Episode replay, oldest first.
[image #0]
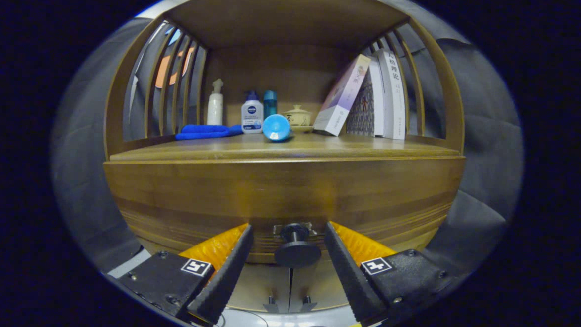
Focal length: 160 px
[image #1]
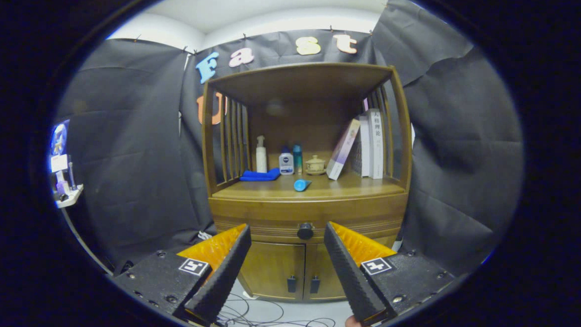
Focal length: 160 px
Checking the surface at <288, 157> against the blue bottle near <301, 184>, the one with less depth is the blue bottle near <301, 184>.
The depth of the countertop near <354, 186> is 17 inches.
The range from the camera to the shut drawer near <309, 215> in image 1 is 15 inches.
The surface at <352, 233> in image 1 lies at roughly 5 inches from the camera.
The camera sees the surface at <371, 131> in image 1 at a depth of 20 inches.
